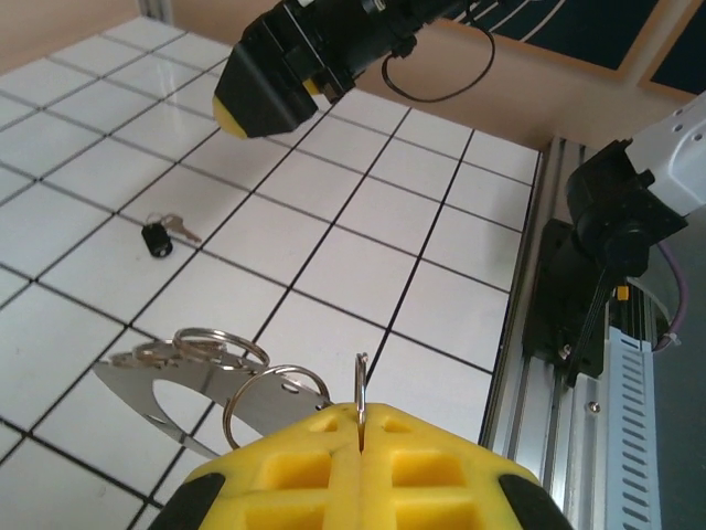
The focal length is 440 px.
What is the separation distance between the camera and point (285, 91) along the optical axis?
27.2 cm

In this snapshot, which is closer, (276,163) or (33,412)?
(33,412)

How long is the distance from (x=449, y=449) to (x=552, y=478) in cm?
31.9

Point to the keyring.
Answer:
(221,352)

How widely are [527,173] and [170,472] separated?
0.537 m

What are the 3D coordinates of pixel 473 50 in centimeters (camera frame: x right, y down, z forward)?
(18.0, -31.8, 63.5)

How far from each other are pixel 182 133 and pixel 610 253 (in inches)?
19.28

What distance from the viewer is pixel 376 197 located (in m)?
0.514

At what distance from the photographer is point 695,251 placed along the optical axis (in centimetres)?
52.7

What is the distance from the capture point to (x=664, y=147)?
31.8cm

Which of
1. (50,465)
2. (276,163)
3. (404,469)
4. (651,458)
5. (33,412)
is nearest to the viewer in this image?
(404,469)

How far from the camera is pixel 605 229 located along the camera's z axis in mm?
349

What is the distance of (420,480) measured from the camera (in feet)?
0.241

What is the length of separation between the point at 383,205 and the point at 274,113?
24.5 centimetres

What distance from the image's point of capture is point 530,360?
0.397 metres

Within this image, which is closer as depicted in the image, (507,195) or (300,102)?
(300,102)

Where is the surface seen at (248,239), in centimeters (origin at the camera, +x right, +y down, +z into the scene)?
(-10.4, -2.9, 44.5)

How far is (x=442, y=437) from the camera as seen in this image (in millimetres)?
75
